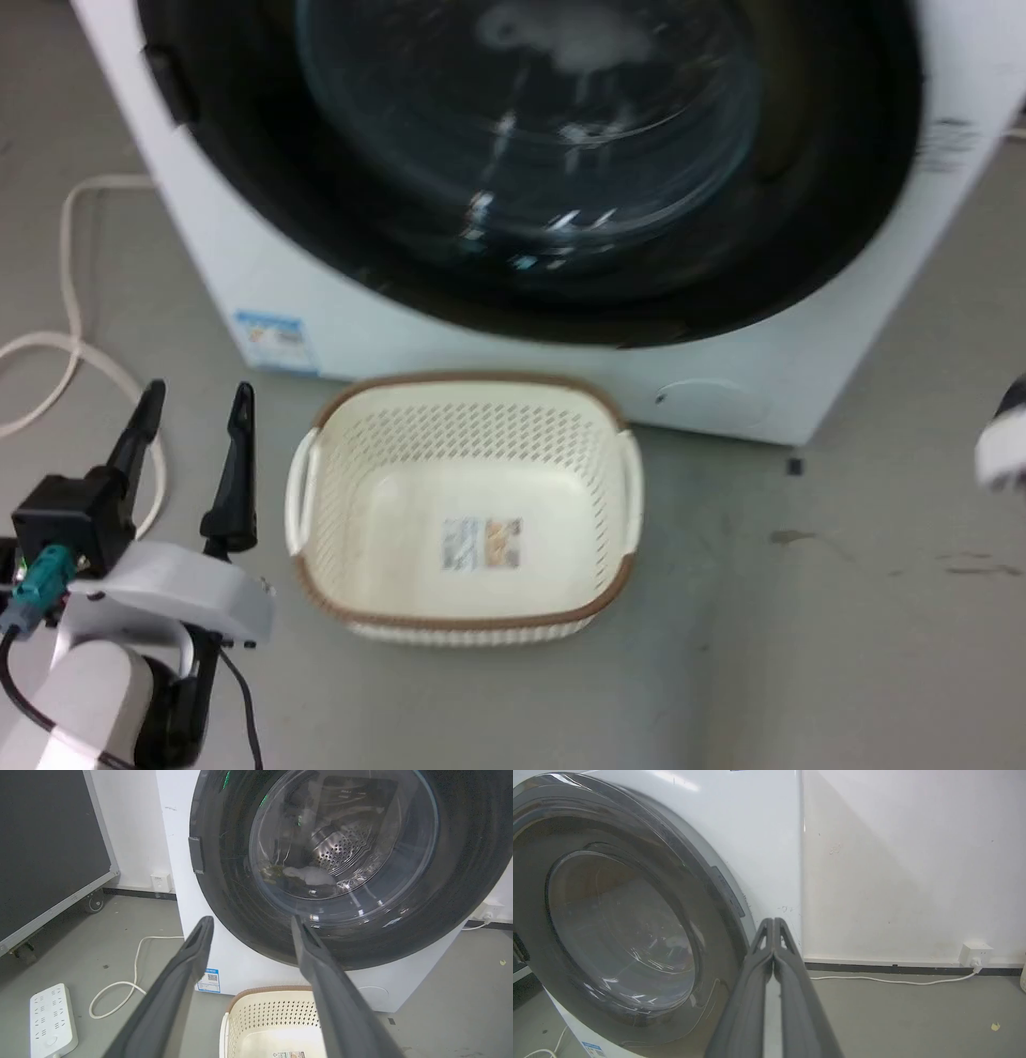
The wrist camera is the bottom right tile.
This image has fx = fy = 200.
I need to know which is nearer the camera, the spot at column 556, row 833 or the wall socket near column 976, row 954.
spot at column 556, row 833
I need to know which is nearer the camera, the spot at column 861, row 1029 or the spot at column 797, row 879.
spot at column 797, row 879
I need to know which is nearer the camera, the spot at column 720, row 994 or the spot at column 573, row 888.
spot at column 720, row 994
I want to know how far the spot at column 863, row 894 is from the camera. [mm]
757
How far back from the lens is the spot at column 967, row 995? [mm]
705
